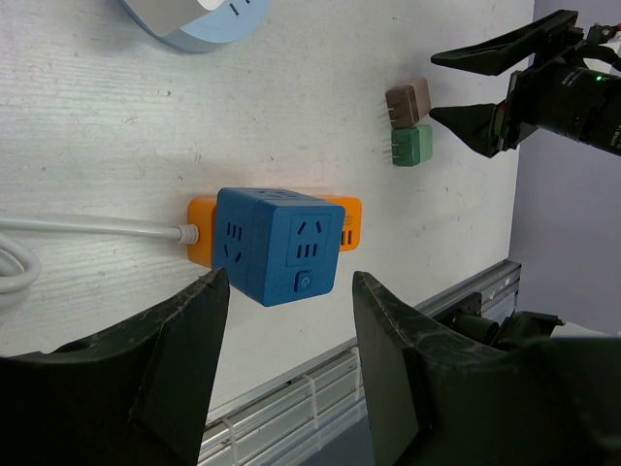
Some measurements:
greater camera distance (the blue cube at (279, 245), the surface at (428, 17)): the surface at (428, 17)
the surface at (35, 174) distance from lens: 206 mm
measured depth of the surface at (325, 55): 337 mm
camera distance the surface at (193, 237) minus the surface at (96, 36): 45 mm
